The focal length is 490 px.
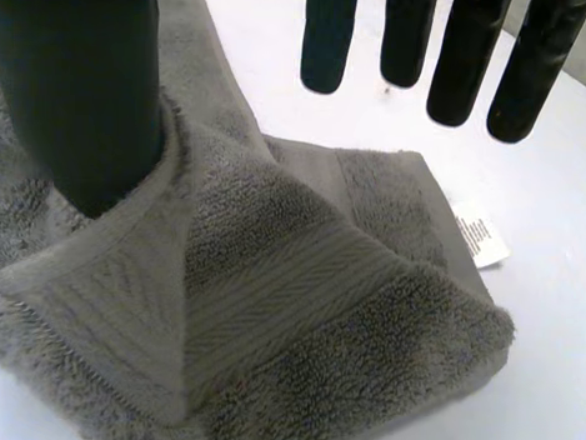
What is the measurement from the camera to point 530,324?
34.0cm

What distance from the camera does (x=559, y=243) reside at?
0.399m

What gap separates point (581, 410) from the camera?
0.302m

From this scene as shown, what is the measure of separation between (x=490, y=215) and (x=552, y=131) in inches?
6.71

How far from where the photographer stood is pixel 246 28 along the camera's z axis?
1.377ft

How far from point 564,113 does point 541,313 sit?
11.24 inches

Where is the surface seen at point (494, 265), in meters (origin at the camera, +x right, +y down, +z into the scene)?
(0.153, 0.035, 0.366)

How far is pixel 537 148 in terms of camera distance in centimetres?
46.5

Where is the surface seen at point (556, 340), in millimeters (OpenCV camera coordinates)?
(184, 84, 334)

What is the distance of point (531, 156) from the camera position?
0.454 meters

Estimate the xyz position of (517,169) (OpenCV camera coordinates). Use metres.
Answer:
(0.207, -0.046, 0.437)

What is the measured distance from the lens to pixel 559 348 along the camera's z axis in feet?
1.078

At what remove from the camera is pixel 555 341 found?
333 millimetres

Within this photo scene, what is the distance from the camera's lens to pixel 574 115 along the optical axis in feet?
1.730

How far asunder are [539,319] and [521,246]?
66 mm
